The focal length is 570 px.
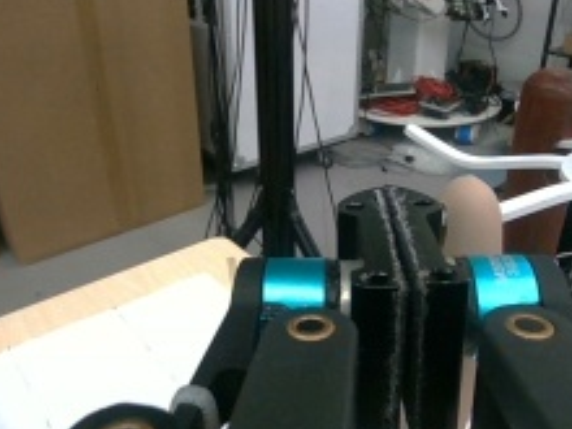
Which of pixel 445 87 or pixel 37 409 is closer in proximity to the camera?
pixel 37 409

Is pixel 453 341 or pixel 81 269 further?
pixel 81 269

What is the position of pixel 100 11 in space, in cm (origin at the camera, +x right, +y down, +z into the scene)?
(-59.8, -65.9, 187.4)

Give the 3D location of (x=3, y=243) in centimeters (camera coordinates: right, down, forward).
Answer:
(-101.0, 10.3, 210.5)

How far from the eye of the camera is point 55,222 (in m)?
2.039

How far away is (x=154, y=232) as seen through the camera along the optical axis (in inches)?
86.93

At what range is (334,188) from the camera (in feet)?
8.409

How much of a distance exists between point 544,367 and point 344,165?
8.946 ft

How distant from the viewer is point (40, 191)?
6.459 feet

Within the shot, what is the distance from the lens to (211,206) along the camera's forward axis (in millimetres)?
2408

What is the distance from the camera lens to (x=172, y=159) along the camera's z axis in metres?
2.242

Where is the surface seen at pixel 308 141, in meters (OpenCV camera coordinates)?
(0.110, -0.342, 2.660)

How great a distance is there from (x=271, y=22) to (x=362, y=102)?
5.454ft

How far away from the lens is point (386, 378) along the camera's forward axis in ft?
0.270

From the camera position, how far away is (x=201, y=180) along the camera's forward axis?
2.366 metres

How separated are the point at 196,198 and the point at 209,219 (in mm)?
132

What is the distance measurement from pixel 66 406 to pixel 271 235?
44.27 inches

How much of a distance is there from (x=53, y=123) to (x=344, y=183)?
1249mm

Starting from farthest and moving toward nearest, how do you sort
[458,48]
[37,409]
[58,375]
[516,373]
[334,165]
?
1. [458,48]
2. [334,165]
3. [58,375]
4. [37,409]
5. [516,373]

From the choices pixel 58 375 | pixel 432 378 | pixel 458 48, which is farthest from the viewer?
pixel 458 48

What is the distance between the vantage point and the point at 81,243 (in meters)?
2.128

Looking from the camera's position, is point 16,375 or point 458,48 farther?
point 458,48

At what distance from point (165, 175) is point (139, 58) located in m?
0.459
